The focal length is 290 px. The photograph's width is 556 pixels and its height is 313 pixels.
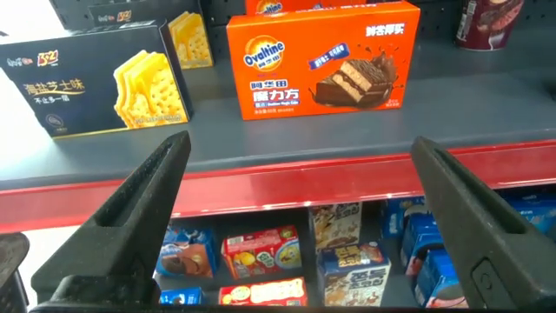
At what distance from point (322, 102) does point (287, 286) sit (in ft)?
1.079

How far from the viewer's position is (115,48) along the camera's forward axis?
254 millimetres

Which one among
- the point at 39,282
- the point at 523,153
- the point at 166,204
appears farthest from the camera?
the point at 523,153

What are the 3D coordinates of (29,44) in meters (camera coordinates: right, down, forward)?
(-0.224, -0.101, 0.253)

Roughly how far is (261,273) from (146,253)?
1.754 feet

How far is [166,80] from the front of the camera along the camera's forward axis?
274 millimetres

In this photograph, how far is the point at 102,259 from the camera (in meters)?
0.068

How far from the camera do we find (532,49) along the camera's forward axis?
16.12 inches

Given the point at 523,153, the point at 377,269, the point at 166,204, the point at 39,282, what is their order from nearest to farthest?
1. the point at 39,282
2. the point at 166,204
3. the point at 523,153
4. the point at 377,269

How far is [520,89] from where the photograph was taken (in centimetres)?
31.6

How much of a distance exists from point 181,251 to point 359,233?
360 millimetres

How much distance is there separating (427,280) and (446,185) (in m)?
0.460

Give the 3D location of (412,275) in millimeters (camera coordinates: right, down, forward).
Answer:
(253, 224, 539)

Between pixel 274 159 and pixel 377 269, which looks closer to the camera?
pixel 274 159

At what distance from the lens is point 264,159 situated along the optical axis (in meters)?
0.244

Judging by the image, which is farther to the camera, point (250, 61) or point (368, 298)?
point (368, 298)

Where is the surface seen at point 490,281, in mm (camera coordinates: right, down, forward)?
(57, 34, 77)

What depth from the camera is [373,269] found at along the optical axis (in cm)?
43.2

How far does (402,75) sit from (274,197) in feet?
0.555

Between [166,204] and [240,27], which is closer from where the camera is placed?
[166,204]

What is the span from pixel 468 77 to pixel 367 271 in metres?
0.302

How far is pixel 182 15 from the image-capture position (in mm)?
413

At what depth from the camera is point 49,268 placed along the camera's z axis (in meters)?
0.066
